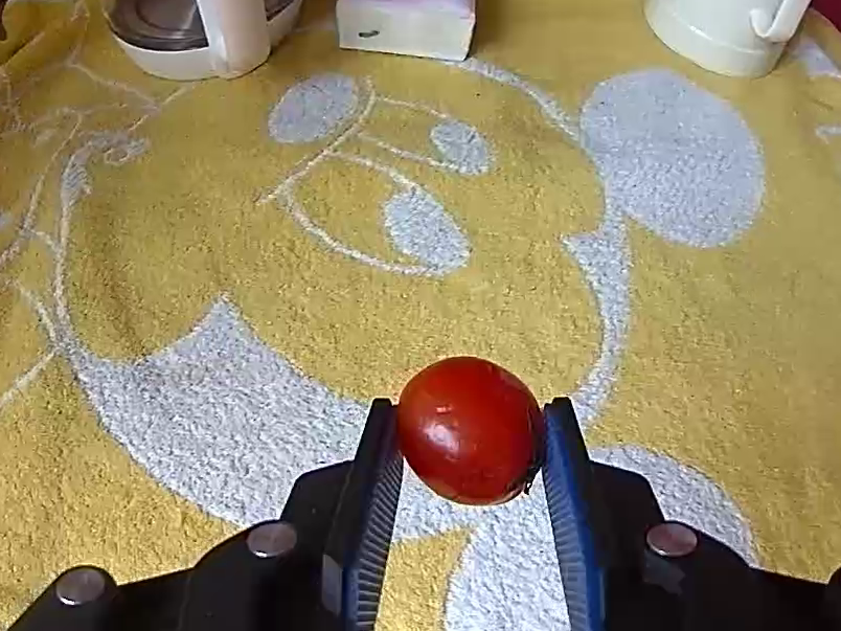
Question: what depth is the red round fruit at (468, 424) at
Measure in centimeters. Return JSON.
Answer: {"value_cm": 11.0}

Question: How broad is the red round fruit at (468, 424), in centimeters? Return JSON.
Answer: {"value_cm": 2.6}

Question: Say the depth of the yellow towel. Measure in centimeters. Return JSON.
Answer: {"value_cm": 31.1}

